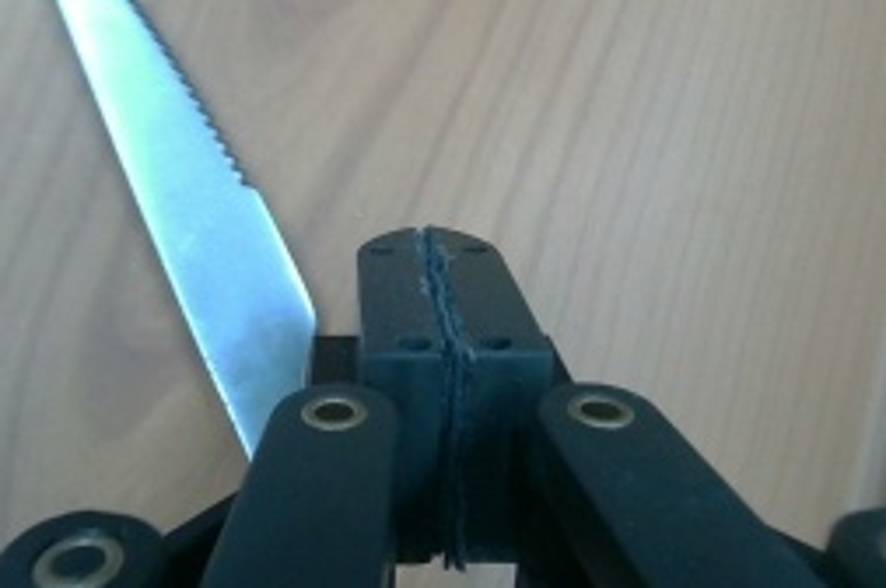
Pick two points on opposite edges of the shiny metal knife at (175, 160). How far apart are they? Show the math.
Real size ≈ 1.7 cm
Opposite edges: (130, 180), (217, 143)
Size in pixels = √((217 - 130)² + (180 - 143)²) = 95 px
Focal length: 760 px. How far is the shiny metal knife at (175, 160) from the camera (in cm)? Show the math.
Depth = focal length · real size / size in pixels = 760 · 1.7 / 95 = 13.6 cm
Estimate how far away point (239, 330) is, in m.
0.135
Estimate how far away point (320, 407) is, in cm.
7.5
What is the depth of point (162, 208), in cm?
13.7
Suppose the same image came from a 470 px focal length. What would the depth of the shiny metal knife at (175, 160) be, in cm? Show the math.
Depth = focal length · real size / size in pixels = 470 · 1.7 / 95 = 8.4 cm
